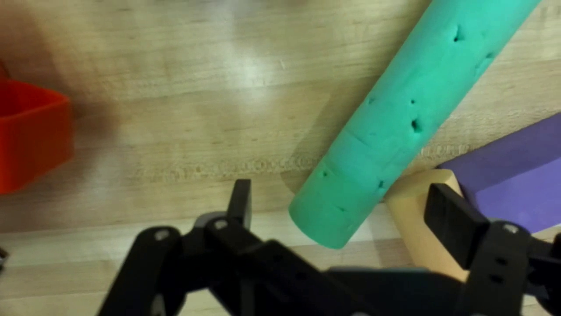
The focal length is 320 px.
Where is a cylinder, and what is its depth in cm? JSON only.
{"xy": [412, 114], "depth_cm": 14.3}
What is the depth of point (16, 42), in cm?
17.1
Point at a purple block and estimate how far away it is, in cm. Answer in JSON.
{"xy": [517, 175], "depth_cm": 14.9}
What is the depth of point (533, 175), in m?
0.148
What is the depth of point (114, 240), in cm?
21.0
